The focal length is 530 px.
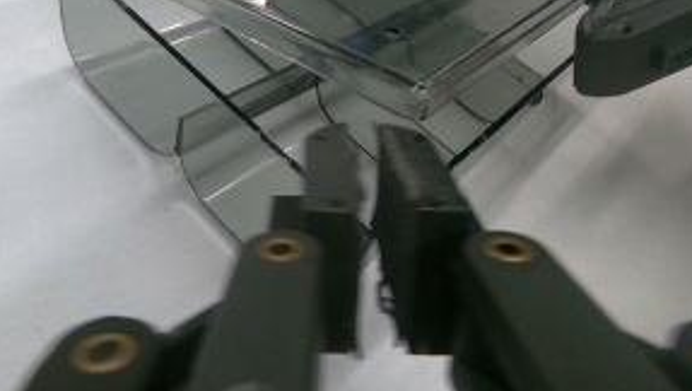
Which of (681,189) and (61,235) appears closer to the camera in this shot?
(61,235)

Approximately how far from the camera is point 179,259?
14.3 centimetres

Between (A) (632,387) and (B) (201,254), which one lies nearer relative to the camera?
(A) (632,387)

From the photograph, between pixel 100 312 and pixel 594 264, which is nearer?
pixel 100 312

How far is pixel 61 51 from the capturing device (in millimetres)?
173

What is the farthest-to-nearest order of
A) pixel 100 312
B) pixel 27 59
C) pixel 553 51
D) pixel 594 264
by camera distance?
pixel 553 51 → pixel 594 264 → pixel 27 59 → pixel 100 312

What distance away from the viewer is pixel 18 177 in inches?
5.54

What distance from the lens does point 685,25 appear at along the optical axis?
14.9 cm

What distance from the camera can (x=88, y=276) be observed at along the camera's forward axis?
13.2 centimetres

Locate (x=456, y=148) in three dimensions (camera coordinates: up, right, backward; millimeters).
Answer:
(19, 43, -206)

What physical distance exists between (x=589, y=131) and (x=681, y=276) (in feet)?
0.236

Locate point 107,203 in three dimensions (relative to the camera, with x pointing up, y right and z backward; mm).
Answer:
(-2, -68, -146)

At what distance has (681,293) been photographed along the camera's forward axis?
0.654 ft

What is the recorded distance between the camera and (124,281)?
134 mm

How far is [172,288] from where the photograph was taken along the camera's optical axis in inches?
5.42

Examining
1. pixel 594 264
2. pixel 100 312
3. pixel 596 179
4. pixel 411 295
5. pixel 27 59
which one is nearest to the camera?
pixel 411 295

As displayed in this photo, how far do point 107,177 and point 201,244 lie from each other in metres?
0.035

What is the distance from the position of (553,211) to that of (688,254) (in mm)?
58

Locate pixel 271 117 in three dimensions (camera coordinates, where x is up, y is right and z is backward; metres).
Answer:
(0.028, -0.027, -0.182)

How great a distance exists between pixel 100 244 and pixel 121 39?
0.184 feet

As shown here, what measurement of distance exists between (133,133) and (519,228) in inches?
5.38

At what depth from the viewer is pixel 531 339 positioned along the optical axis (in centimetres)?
5.7
